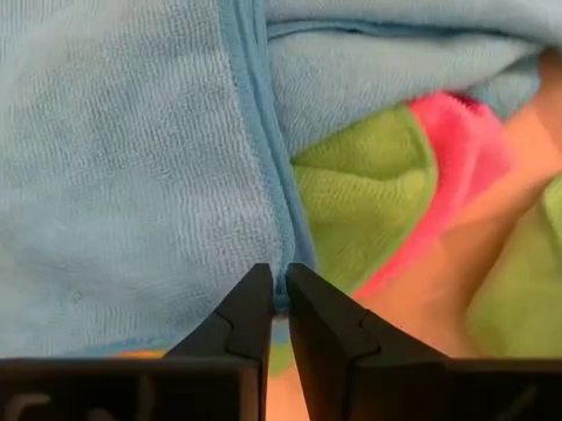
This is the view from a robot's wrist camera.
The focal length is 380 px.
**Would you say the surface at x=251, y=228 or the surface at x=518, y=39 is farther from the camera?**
the surface at x=518, y=39

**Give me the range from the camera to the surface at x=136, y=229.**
approx. 12.9 cm

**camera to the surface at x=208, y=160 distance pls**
approx. 12.8 cm

